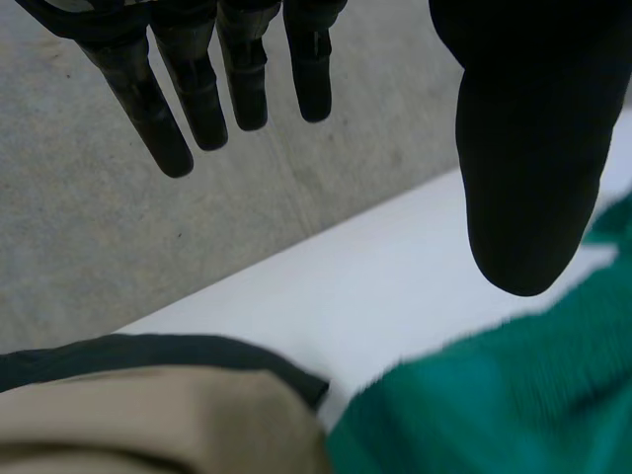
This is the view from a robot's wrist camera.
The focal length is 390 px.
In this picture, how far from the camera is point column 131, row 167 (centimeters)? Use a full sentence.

The distance from the camera to point column 131, row 167 is 59.8 centimeters.

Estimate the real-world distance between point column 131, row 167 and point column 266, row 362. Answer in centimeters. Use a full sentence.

The distance from point column 131, row 167 to point column 266, row 362 is 42.7 centimeters.

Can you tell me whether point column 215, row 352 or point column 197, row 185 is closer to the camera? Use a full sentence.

Of point column 215, row 352 and point column 197, row 185, the one in front from the camera's view is point column 215, row 352.

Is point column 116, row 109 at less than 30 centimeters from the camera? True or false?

False

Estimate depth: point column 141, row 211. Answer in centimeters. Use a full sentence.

Point column 141, row 211 sits 61.5 centimeters from the camera.

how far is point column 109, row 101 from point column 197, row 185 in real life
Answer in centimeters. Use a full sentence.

The direct distance between point column 197, row 185 and point column 109, row 101 works out to 17.4 centimeters.

